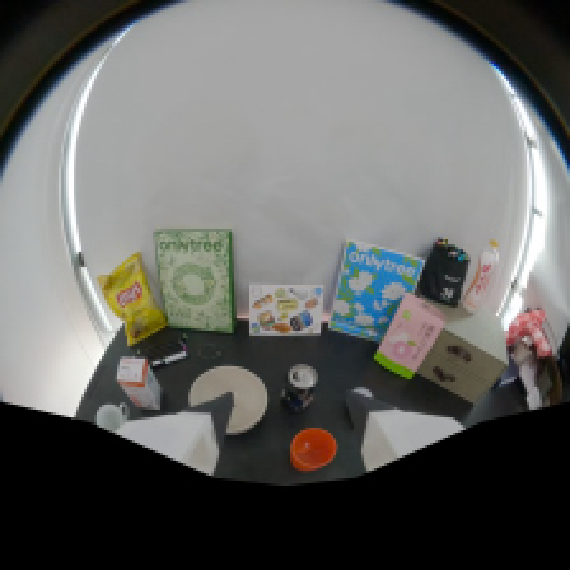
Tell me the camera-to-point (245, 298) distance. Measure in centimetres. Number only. 63.9
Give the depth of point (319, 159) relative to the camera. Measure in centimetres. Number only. 43.2
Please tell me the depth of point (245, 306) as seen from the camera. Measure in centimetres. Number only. 65.6
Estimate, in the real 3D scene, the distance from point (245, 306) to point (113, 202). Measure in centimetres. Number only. 50.6
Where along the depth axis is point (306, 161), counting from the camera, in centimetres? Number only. 43.5
